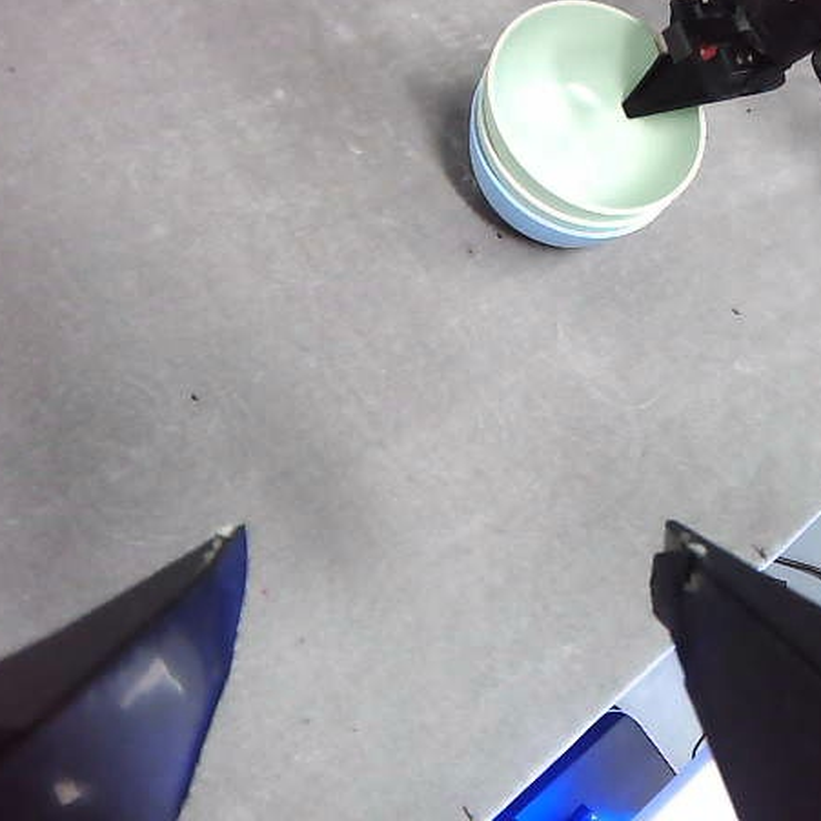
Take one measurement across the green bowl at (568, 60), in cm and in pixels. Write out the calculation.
Physical span ≈ 13.7 cm
Edge pixels: (528, 13), (643, 209)
Span in pixels = √((643 - 528)² + (209 - 13)²) = 227 px
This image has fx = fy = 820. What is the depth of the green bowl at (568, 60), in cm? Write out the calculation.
Distance from the camera = focal length × physical span / span in pixels = 820 × 13.7 / 227 = 49.5 cm
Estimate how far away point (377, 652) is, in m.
0.411
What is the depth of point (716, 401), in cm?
52.6
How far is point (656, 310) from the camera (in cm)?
54.6
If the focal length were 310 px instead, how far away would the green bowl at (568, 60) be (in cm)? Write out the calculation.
Distance from the camera = focal length × physical span / span in pixels = 310 × 13.7 / 227 = 18.7 cm
